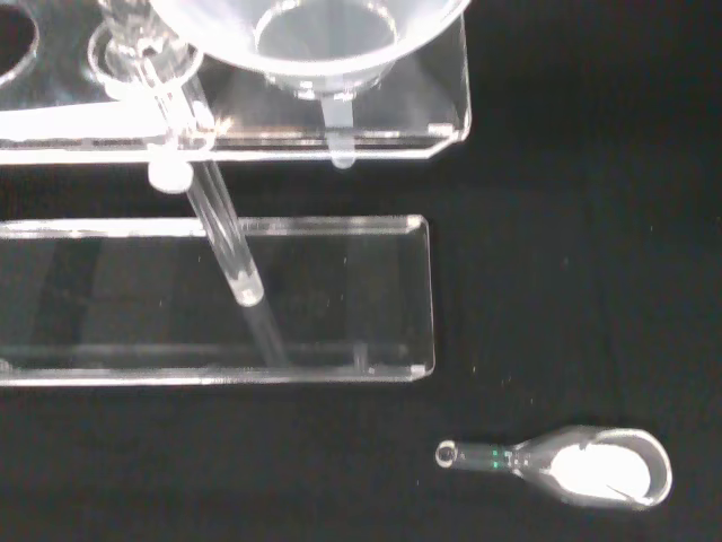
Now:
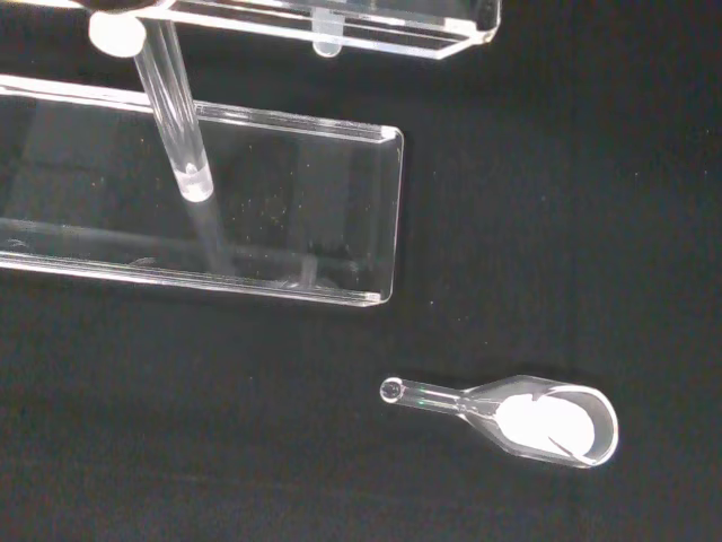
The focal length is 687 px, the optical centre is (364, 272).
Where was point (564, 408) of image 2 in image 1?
[615, 453]
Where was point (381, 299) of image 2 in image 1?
[426, 371]
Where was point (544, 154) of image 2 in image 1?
[558, 219]
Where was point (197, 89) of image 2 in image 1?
[240, 209]
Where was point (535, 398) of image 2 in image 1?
[582, 446]
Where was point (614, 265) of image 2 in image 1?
[641, 312]
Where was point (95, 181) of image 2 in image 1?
[161, 300]
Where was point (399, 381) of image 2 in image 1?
[453, 445]
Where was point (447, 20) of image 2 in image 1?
[430, 126]
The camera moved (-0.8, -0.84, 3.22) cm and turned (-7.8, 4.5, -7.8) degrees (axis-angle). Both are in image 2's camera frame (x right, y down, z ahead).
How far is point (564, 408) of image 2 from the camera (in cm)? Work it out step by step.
Same point in image 1: (615, 453)
Lens distortion: small
Corrected for the turn = (615, 453) rotated by (7.8, -4.5, 7.8) degrees = (530, 380)
Shift in x = 530 - 564 = -34 px
Pixels from centre = 530 - 364 = 166 px
Depth = (focal length × move right - pixels from centre × move ahead) / shift = (687 × (-0.8) - 166 × 3.22) / (-34) = (-549.6 - 534.52) / (-34) = -1084.12 / (-34) = 31.9 cm
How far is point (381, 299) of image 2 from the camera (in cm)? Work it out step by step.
Same point in image 1: (426, 371)
Lens distortion: small
Corrected for the turn = (426, 371) rotated by (7.8, -4.5, 7.8) degrees = (364, 281)
Shift in y = 281 - 299 = -18 px
Pixels from centre = 281 - 272 = 9 px
Depth = (focal length × move down - pixels from centre × move ahead) / shift = (687 × (-0.84) - 9 × 3.22) / (-18) = (-577.08 - 28.98) / (-18) = -606.06 / (-18) = 33.7 cm
